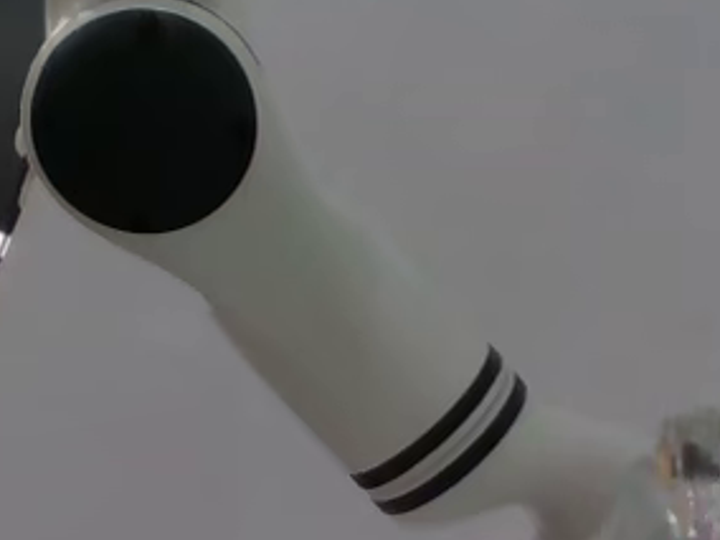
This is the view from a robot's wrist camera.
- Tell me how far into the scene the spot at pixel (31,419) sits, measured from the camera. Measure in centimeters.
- 81.4 centimeters.
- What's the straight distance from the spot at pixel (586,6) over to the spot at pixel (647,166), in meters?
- 0.087 meters.
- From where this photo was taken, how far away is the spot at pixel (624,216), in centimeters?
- 76.6 centimeters.
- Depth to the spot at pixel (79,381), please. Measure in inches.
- 31.9 inches.
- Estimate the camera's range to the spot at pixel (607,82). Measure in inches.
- 30.3 inches.
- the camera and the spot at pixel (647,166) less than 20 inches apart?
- No.
